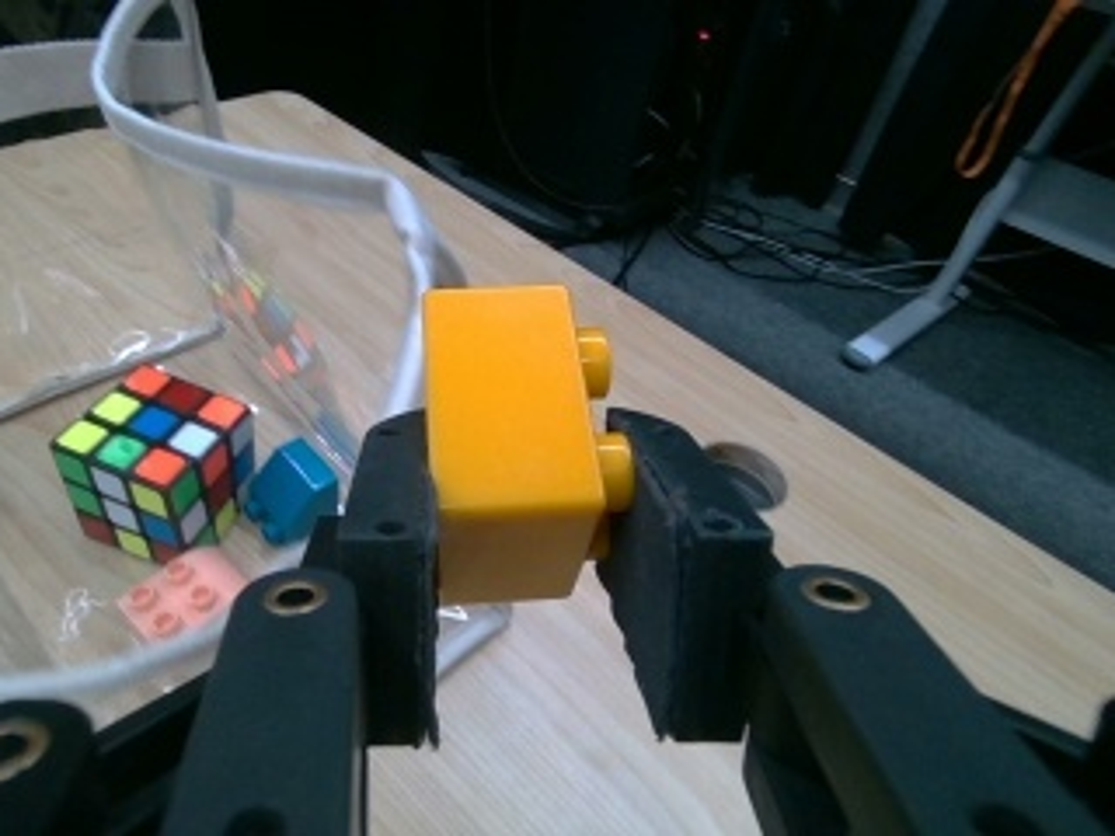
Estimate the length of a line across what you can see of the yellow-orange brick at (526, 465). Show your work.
Actual size ≈ 4.0 cm
Edges: (513, 288), (536, 597)
Size in pixels = √((536 - 513)² + (597 - 288)²) = 310 px
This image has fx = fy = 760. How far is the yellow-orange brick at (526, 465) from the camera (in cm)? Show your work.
Depth = focal length × actual size / size in pixels = 760 × 4.0 / 310 = 9.8 cm
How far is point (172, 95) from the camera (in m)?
0.320
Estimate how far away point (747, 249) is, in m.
1.919
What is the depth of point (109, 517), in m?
0.310
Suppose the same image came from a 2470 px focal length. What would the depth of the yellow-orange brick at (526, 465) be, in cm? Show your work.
Depth = focal length × actual size / size in pixels = 2470 × 4.0 / 310 = 31.9 cm
